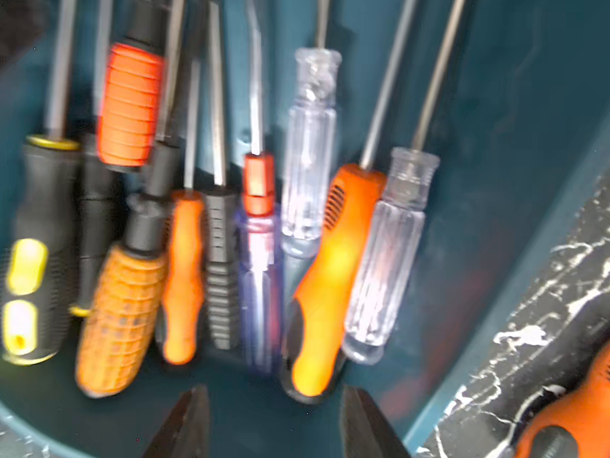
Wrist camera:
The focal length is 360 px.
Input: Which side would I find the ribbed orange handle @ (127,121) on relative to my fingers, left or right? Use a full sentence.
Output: From the hand's current position, the ribbed orange handle @ (127,121) is to the left.
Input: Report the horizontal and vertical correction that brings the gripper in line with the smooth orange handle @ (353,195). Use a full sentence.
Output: Depth aside, aligning with the smooth orange handle @ (353,195) needs a move of 2.7 cm right and 3.0 cm up.
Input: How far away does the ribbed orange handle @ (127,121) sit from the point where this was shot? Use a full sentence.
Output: From the viewpoint of this photo, the ribbed orange handle @ (127,121) is 13.1 cm away.
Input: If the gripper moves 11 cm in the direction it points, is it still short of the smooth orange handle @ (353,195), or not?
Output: No
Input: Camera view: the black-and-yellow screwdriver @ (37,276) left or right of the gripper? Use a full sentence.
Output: For alignment with the black-and-yellow screwdriver @ (37,276), the direction of travel is left.
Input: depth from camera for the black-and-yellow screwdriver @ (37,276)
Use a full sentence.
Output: Seen from the camera, the black-and-yellow screwdriver @ (37,276) lies at a depth of 13.9 cm.
